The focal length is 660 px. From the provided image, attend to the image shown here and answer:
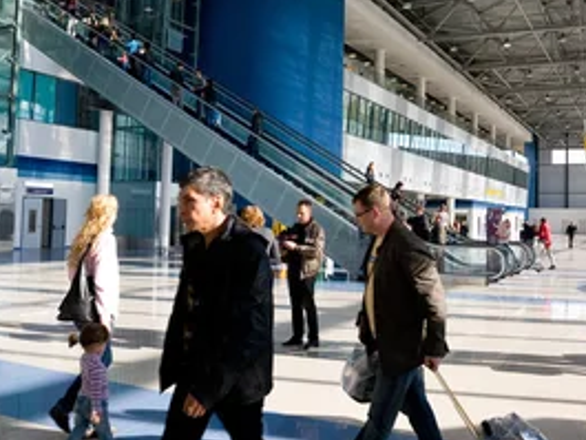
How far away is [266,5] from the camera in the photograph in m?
20.6

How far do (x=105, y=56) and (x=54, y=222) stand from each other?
776cm

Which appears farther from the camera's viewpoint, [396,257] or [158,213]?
[158,213]

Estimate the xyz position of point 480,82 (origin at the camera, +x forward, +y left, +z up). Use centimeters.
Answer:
(4096, -1201, 876)

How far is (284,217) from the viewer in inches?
567

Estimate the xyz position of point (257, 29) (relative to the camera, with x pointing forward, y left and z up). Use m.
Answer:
(20.71, 1.08, 6.03)

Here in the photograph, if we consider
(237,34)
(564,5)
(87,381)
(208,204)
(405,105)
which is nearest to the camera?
(208,204)

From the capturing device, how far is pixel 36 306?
396 inches

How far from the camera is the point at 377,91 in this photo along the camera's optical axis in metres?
28.6

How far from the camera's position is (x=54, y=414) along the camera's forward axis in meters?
4.30

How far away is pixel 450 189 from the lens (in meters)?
36.3

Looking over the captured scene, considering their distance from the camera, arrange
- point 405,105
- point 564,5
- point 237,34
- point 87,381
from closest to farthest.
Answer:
1. point 87,381
2. point 237,34
3. point 564,5
4. point 405,105

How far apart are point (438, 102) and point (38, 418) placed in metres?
39.0

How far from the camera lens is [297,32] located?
21103 mm

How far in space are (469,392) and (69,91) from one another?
2148cm

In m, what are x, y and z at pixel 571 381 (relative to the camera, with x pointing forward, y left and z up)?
(6.19, -2.65, -1.52)

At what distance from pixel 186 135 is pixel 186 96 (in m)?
1.73

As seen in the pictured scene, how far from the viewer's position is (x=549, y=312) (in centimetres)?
1089

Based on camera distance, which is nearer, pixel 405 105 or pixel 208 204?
pixel 208 204

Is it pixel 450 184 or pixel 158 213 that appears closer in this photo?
pixel 158 213

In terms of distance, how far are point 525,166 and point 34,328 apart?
53608 millimetres

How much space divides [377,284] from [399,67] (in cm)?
3212

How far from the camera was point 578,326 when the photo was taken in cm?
958
